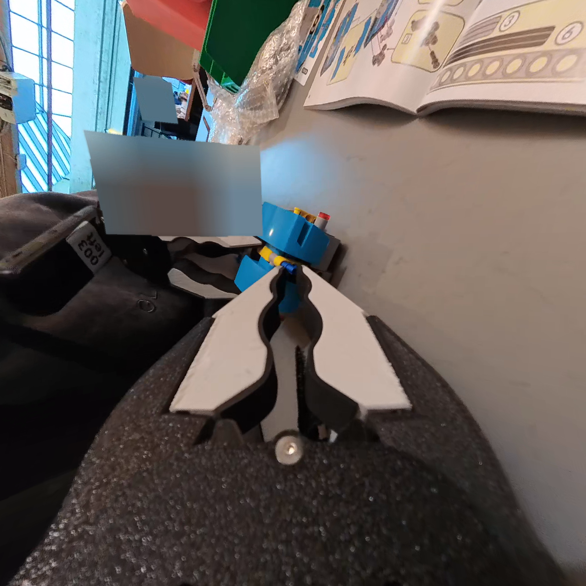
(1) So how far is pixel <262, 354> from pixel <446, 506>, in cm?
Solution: 5.4
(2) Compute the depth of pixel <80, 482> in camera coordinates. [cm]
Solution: 5.1
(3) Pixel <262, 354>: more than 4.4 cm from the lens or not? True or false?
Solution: true
